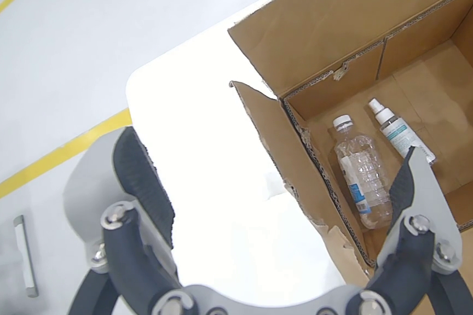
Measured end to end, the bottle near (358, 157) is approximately 19 centimeters.
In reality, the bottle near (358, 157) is 6 centimeters wide.
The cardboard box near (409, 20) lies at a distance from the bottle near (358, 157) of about 20 centimeters.
